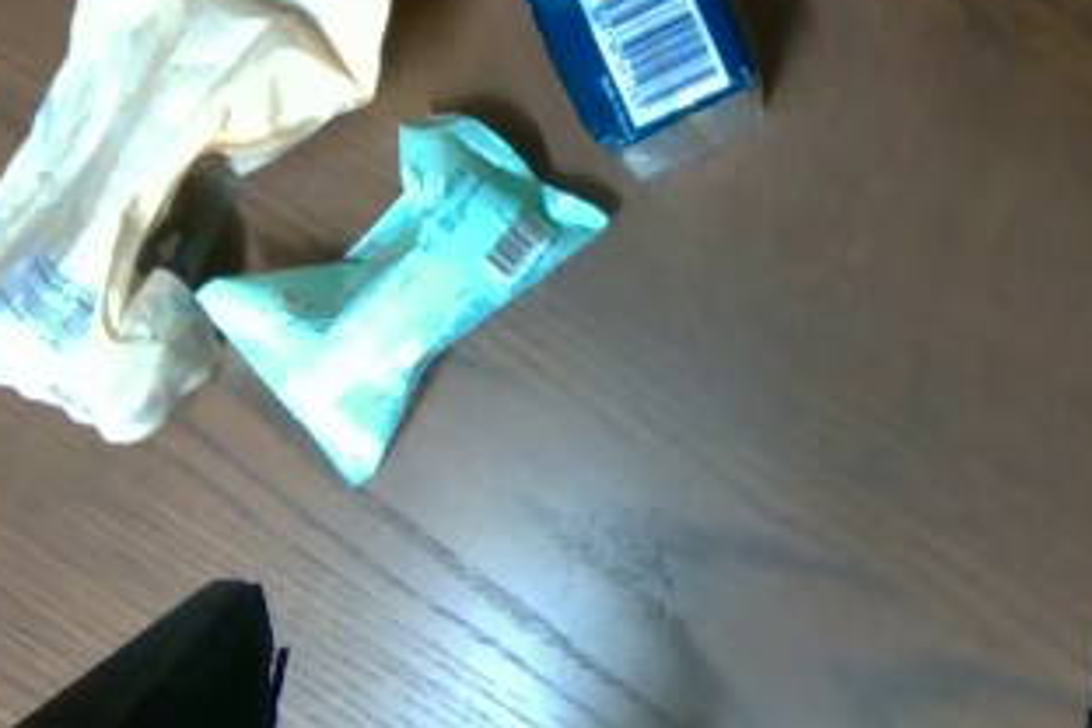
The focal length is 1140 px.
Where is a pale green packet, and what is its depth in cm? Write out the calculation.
Location: (344, 327)
Edges: (277, 391), (506, 145)
Size in pixels = sqrt((506 - 277)^2 + (391 - 145)^2) = 336 px
Physical size: about 11.4 cm
Depth = focal length * physical size / size in pixels = 1140 * 11.4 / 336 = 38.7 cm
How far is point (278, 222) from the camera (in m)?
0.429
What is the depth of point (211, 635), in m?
0.083
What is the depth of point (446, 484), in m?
0.414
